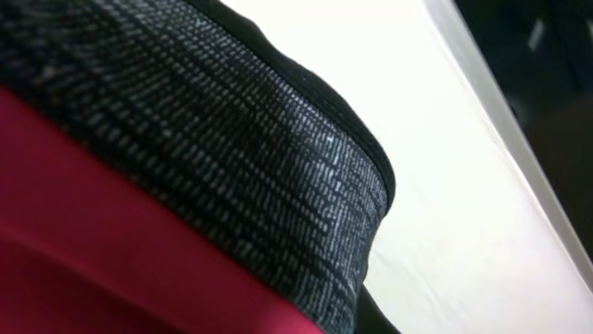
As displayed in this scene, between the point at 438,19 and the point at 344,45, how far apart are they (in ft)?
0.268

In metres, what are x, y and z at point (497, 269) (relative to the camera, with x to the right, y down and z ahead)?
(0.298, 0.154, 0.449)

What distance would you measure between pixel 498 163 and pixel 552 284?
0.937 feet

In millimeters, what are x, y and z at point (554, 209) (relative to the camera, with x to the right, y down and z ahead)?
(324, 53, 377)

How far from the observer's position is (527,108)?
1.085ft

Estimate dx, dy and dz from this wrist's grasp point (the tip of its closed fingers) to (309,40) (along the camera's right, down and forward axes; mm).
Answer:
(10, -146, 171)

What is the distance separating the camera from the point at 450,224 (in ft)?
1.298

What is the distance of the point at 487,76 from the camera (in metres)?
0.284

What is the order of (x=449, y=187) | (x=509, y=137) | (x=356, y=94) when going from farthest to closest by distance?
1. (x=449, y=187)
2. (x=509, y=137)
3. (x=356, y=94)

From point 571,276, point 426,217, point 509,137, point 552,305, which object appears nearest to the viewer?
point 509,137

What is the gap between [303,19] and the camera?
0.256 metres

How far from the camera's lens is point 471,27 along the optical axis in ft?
0.939

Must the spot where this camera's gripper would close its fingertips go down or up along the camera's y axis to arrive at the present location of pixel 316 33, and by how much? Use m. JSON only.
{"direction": "up", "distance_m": 0.150}

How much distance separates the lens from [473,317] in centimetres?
54.3

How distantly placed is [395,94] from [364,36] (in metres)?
0.064

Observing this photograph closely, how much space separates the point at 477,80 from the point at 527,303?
0.437 metres

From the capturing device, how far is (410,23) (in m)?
0.252

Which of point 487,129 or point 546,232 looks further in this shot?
point 546,232

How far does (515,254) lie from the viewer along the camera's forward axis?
0.426 m

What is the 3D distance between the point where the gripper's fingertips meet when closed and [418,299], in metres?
0.510

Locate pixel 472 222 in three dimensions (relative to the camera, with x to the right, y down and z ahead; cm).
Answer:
(22.7, 7.2, 39.1)

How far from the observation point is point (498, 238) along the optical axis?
0.408 metres

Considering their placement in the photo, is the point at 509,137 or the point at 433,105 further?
the point at 509,137

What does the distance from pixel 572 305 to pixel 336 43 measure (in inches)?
22.99

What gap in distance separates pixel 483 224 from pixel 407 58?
0.256 metres

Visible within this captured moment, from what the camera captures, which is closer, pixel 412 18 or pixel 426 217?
pixel 412 18
